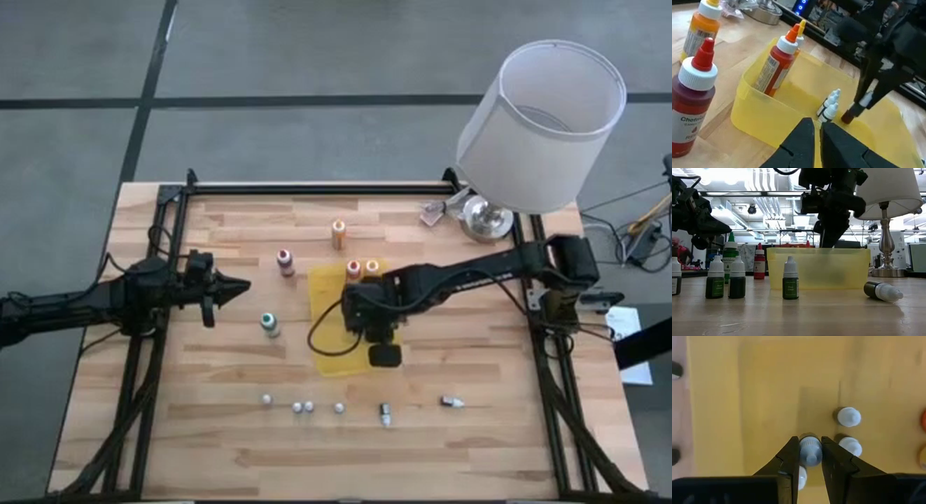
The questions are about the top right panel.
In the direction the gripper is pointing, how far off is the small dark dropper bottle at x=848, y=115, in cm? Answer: 26.4 centimetres
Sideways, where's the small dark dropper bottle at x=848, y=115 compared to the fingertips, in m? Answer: 0.076 metres right
